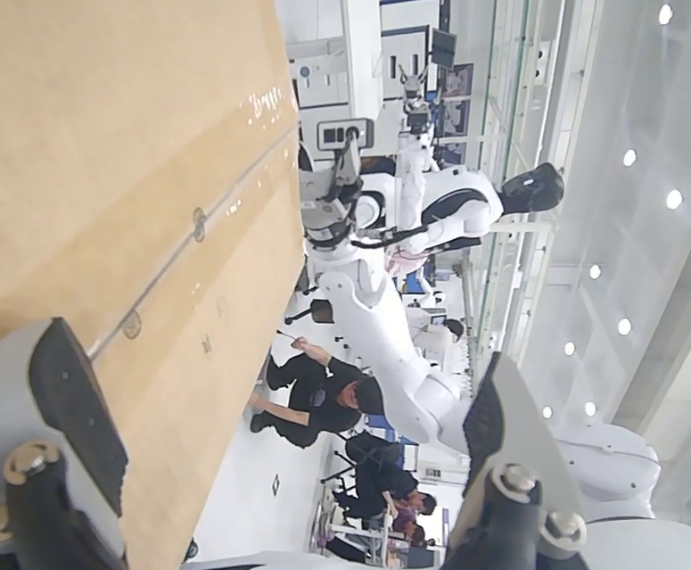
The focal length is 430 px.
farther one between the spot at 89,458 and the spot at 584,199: spot at 584,199
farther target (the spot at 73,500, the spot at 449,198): spot at 449,198
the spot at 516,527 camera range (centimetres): 7.4
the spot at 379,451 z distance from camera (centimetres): 404.5
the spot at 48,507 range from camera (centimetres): 6.1
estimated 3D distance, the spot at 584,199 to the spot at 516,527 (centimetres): 702.2
